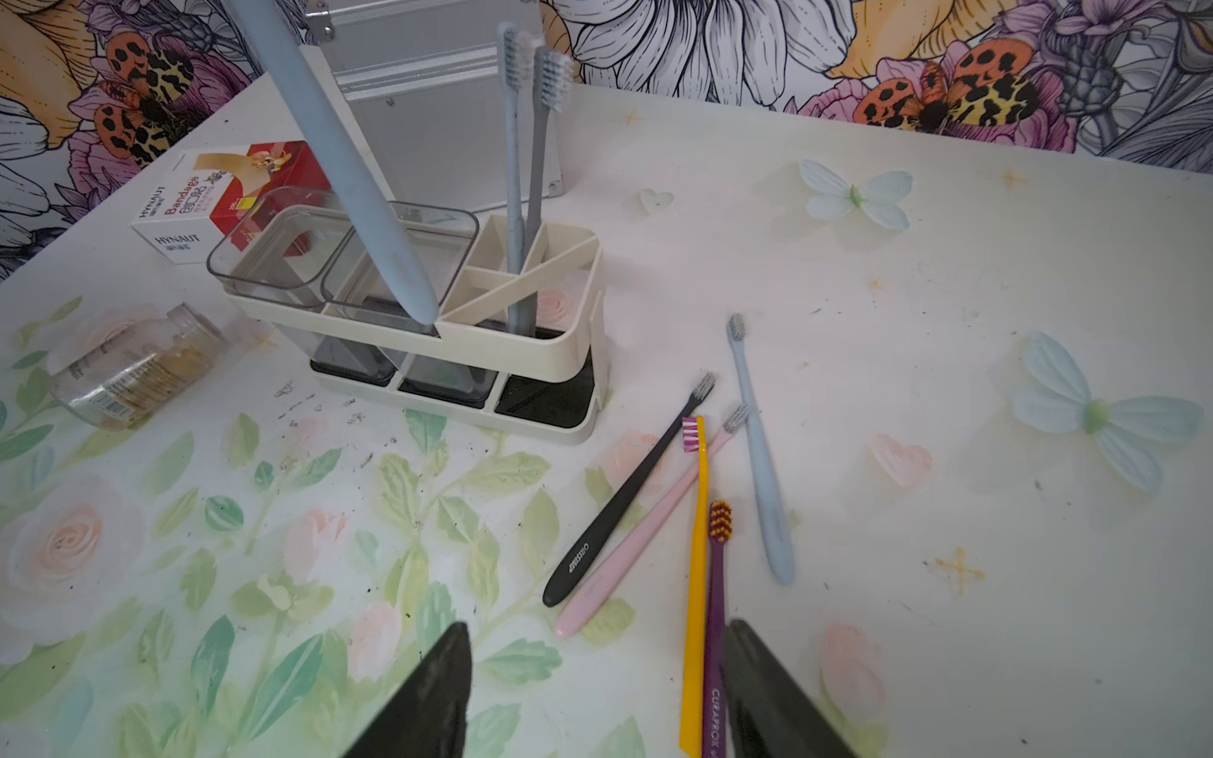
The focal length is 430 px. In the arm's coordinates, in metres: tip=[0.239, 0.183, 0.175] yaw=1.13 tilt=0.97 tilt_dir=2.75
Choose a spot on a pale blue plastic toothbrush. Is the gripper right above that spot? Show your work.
Pale blue plastic toothbrush: at (772, 519)
Going straight down, the gripper lands at: (618, 645)
Offset right in the picture ≈ 0.097 m
Offset up in the picture ≈ 0.066 m
Picture right, in the arm's axes = (cos(yaw), sin(yaw)) = (cos(1.13), sin(1.13)) = (0.427, 0.904)
Picture up, in the arm's axes = (-sin(yaw), cos(yaw)) = (-0.904, 0.427)
Move = offset right * picture right + offset up * picture up = 0.097 * (0.427, 0.904) + 0.066 * (-0.904, 0.427) = (-0.018, 0.116) m
New position = tip + move = (0.239, 0.183) + (-0.018, 0.116) = (0.221, 0.299) m
Distance to move = sqrt((-0.018)^2 + 0.116^2) = 0.117 m
Lined up (within 0.02 m)? 0.117 >= 0.02, so no
